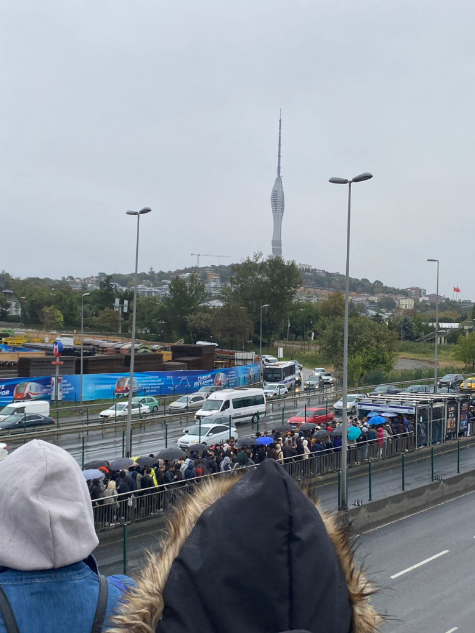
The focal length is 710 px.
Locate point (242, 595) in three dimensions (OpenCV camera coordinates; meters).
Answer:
(0.01, 0.49, 1.20)

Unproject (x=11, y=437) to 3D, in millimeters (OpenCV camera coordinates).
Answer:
(-7316, 3933, 22743)

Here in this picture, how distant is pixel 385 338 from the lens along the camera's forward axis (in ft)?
149

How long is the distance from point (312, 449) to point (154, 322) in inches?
1994

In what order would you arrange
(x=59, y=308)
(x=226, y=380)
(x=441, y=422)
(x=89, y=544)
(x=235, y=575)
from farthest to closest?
(x=59, y=308)
(x=226, y=380)
(x=441, y=422)
(x=89, y=544)
(x=235, y=575)

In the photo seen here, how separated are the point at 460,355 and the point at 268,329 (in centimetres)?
2298

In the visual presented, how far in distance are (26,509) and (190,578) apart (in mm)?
531

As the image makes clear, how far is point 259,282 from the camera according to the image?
247ft

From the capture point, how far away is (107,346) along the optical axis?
145 ft

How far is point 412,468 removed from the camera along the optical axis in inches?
875

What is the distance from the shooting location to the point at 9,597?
1525 millimetres

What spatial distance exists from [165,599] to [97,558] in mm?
11879

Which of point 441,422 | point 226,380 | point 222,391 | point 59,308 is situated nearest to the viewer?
point 441,422

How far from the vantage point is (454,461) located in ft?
76.7

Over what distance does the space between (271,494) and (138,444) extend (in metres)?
24.6

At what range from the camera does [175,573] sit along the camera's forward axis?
1.25 metres

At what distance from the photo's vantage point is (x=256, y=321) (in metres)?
71.9

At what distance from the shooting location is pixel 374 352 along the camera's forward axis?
43625 mm

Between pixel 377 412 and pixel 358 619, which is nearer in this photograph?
pixel 358 619

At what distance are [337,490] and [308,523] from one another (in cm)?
1864

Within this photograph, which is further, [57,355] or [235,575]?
[57,355]

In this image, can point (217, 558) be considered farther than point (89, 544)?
No

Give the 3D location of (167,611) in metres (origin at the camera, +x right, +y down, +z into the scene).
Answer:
(-0.12, 0.53, 1.23)
